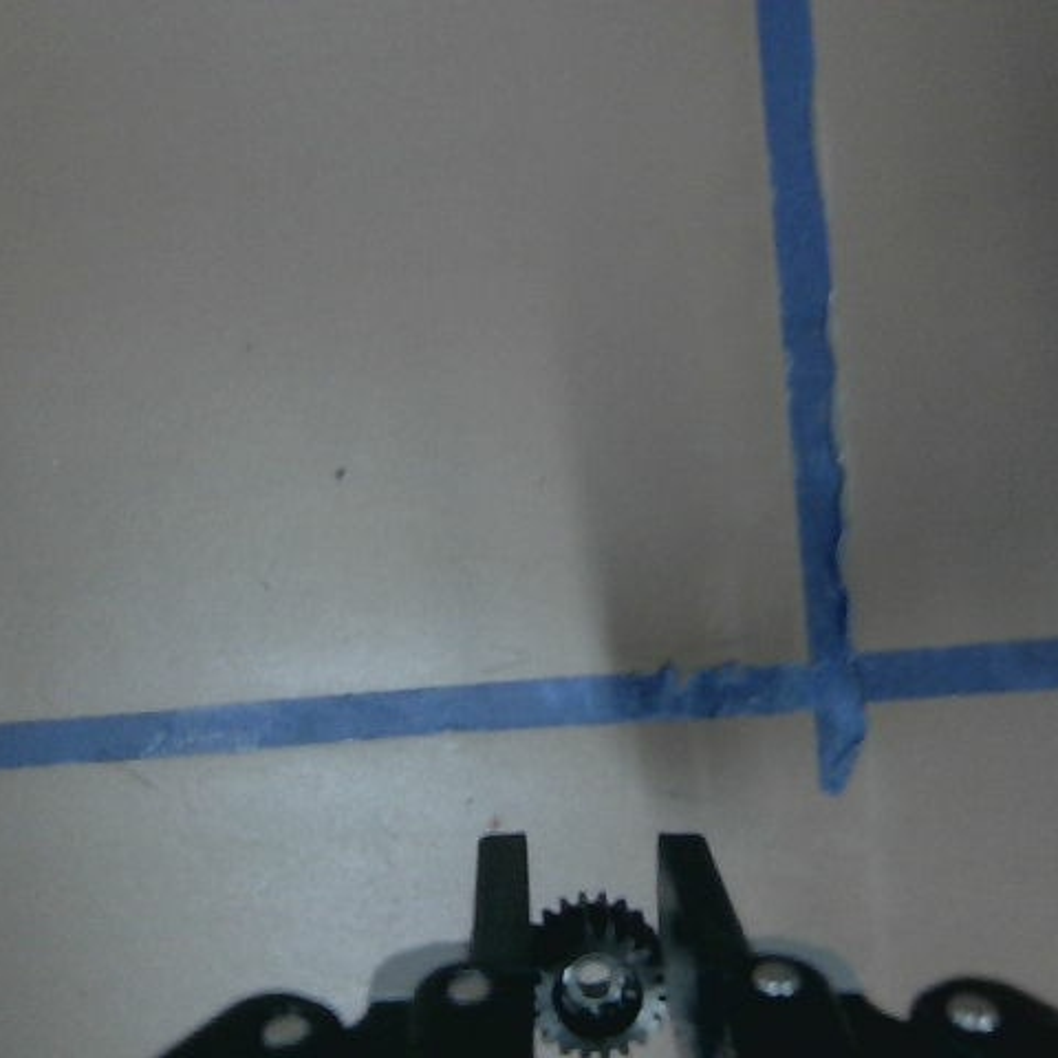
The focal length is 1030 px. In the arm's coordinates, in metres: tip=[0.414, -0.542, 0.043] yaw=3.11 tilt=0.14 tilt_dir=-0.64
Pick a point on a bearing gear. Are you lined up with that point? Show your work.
Bearing gear: pixel (602, 1001)
Spot straight below the gripper: (591, 898)
Gap right in the picture ~ 0.002 m
Gap up in the picture ~ -0.009 m
Picture right, in the arm's axes = (cos(yaw), sin(yaw)) = (cos(3.11), sin(3.11)) = (-1.000, 0.032)
Picture up, in the arm's axes = (-sin(yaw), cos(yaw)) = (-0.032, -1.000)
Move = gap right * picture right + gap up * picture up = 0.002 * (-1.000, 0.032) + (-0.009) * (-0.032, -1.000) = (-0.002, 0.009) m
Goal = tip + move = (0.414, -0.542) + (-0.002, 0.009) = (0.412, -0.533) m
Distance to move = sqrt((-0.002)**2 + 0.009**2) = 0.009 m
Lined up (within 0.02 m)? 0.009 < 0.02, so yes
